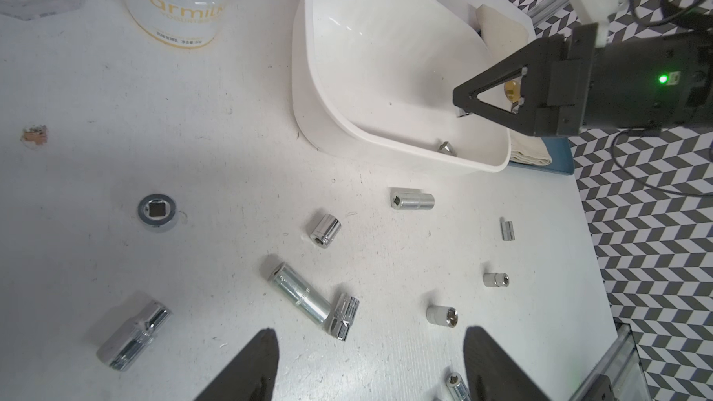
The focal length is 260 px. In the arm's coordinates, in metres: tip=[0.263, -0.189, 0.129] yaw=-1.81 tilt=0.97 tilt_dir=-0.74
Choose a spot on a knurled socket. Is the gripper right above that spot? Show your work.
Knurled socket: at (344, 312)
Going straight down, the gripper lands at: (260, 305)
Offset right in the image ≈ 0.059 m
Offset up in the image ≈ -0.006 m
Image right, in the arm's axes = (cos(yaw), sin(yaw)) = (cos(-1.81), sin(-1.81)) = (-0.237, -0.972)
Image up, in the arm's axes = (-sin(yaw), cos(yaw)) = (0.972, -0.237)
Move = offset right × image right + offset up × image up = 0.059 × (-0.237, -0.972) + (-0.006) × (0.972, -0.237) = (-0.020, -0.056) m
New position = tip + move = (0.263, -0.189) + (-0.020, -0.056) = (0.243, -0.245) m
Length of the move = √((-0.020)² + (-0.056)²) = 0.059 m
Lined up (within 0.02 m)? 0.059 ≥ 0.02, so no
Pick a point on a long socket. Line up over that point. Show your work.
Long socket: at (300, 292)
Going straight down, the gripper lands at: (260, 305)
Offset right in the image ≈ 0.021 m
Offset up in the image ≈ 0.007 m
Image right, in the arm's axes = (cos(yaw), sin(yaw)) = (cos(-1.81), sin(-1.81)) = (-0.237, -0.972)
Image up, in the arm's axes = (-sin(yaw), cos(yaw)) = (0.972, -0.237)
Move = offset right × image right + offset up × image up = 0.021 × (-0.237, -0.972) + 0.007 × (0.972, -0.237) = (0.002, -0.022) m
New position = tip + move = (0.263, -0.189) + (0.002, -0.022) = (0.265, -0.211) m
Length of the move = √(0.002² + (-0.022)²) = 0.022 m
Already lined up (within 0.02 m)? 0.022 ≥ 0.02, so no
